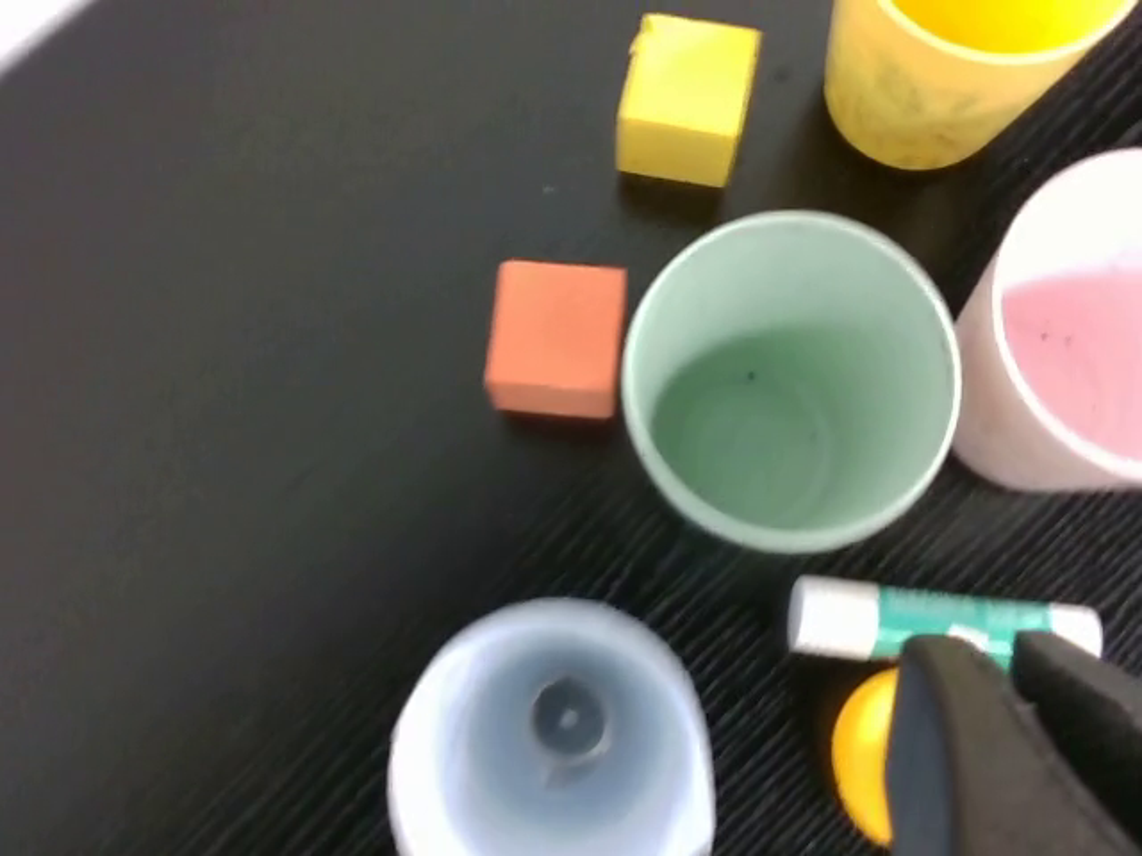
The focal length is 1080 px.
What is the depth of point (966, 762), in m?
0.087
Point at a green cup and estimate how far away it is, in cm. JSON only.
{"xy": [786, 402], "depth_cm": 33.9}
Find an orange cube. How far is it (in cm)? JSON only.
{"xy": [557, 334], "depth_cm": 30.1}
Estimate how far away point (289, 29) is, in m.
0.393
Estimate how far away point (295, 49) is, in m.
0.391
